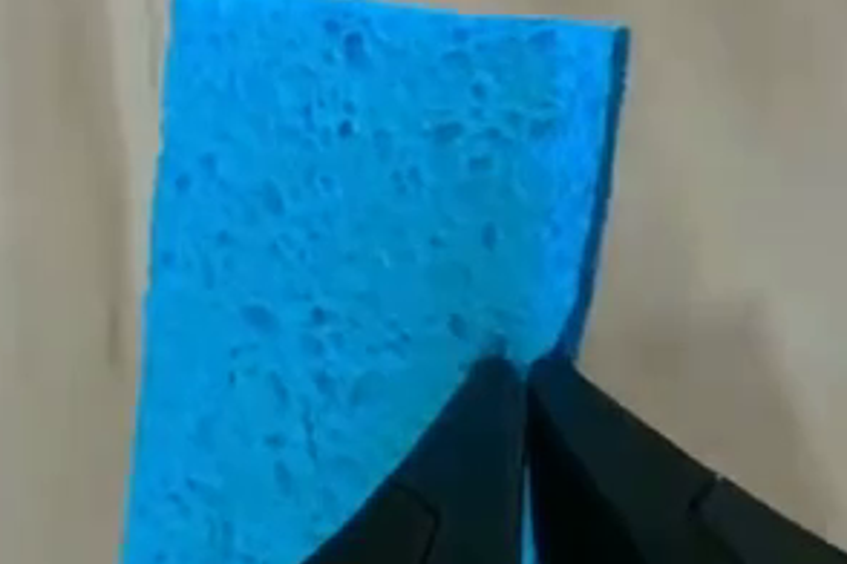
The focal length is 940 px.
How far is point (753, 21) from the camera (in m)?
0.21
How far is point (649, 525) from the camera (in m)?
0.07
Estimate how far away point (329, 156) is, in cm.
12.1
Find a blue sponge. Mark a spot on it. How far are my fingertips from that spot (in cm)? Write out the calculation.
Where the fingertips would meet: at (544, 411), depth ≈ 10.9 cm
Blue sponge: at (384, 165), depth ≈ 12.0 cm
Ahead = object depth − fingertip depth = 12.0 − 10.9 = 1.1 cm
Right of the fingertips ≈ -1.9 cm
Down from the fingertips ≈ -2.9 cm
Distance = √(ahead² + right² + down²) = √(1.1² + (-1.9)² + (-2.9)²) = 3.6 cm
